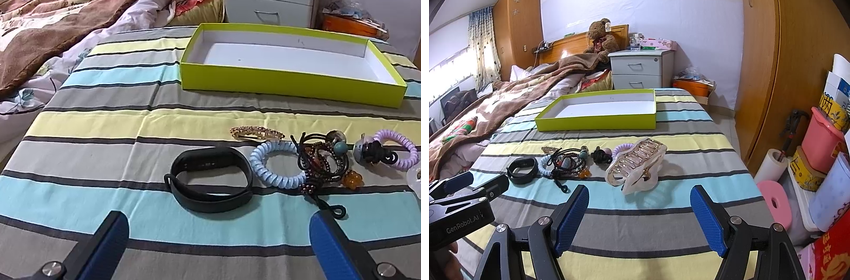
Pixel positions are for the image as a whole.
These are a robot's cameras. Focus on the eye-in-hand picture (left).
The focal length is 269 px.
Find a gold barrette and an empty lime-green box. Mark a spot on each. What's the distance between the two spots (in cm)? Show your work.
Gold barrette: pixel (257, 132), depth ≈ 24.1 cm
Empty lime-green box: pixel (291, 85), depth ≈ 28.5 cm
Difference across the image ≈ 7.1 cm
Depth difference = 28.5 - 24.1 = 4.4 cm
Straight-line distance = √(difference across the image² + depth difference²) = √(7.1² + 4.4²) = 8.4 cm
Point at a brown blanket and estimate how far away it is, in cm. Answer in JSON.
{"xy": [3, 50], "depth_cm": 62.6}
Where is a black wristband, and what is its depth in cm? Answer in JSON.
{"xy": [209, 179], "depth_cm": 21.1}
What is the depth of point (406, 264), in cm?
14.5
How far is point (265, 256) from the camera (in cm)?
16.2
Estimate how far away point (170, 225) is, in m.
0.180
